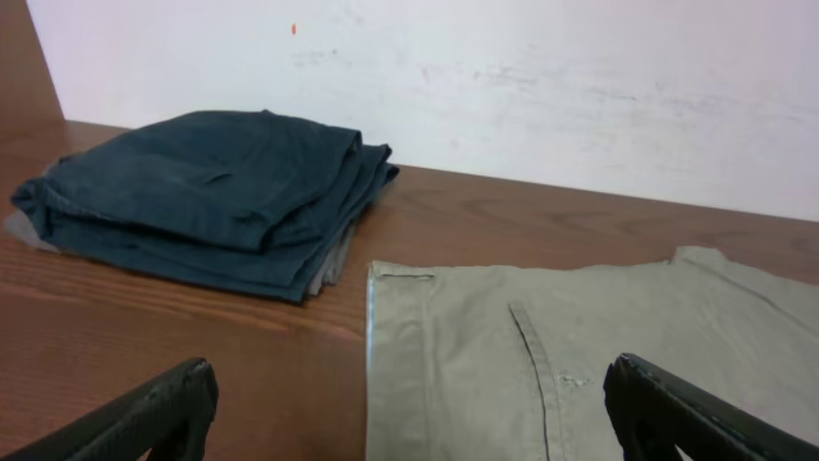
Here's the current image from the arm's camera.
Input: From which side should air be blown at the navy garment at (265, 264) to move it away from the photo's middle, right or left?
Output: right
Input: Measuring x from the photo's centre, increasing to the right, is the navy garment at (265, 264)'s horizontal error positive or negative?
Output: negative
